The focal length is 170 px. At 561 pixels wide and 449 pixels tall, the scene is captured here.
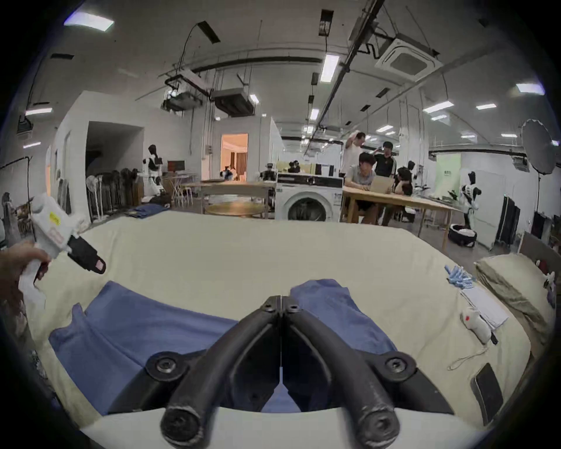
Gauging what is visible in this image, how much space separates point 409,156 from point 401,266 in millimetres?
6647

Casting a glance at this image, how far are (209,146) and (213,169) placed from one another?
95.1 centimetres

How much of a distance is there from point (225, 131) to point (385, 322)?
7.06m

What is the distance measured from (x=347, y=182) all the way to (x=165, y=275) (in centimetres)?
213.2

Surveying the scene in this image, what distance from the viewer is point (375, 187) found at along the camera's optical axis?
5.347 ft

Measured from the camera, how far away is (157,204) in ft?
9.82

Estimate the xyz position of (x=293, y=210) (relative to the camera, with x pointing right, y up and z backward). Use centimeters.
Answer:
(12.1, 12.5, -148.9)

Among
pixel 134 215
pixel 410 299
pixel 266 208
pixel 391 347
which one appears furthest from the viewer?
pixel 266 208

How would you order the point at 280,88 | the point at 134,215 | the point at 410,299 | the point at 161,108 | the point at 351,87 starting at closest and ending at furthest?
the point at 410,299 < the point at 134,215 < the point at 161,108 < the point at 351,87 < the point at 280,88

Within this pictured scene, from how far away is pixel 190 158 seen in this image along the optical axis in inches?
208.87

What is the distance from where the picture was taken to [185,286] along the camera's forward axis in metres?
0.35

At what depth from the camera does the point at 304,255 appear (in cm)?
56.9

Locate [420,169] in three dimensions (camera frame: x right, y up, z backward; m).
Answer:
(5.355, 2.112, -4.612)

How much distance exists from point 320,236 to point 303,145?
28.013 ft

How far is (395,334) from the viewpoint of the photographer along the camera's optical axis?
0.23m

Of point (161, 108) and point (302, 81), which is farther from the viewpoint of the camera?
point (302, 81)

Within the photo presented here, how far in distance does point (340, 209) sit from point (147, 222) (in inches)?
57.98

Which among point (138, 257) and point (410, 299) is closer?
point (410, 299)

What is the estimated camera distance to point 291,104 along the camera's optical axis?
23.890ft

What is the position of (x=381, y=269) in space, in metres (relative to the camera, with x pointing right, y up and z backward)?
(0.338, -0.148, -0.475)

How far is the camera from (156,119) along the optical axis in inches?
138.47

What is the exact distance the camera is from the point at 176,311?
26.2 cm

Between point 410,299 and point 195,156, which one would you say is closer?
point 410,299
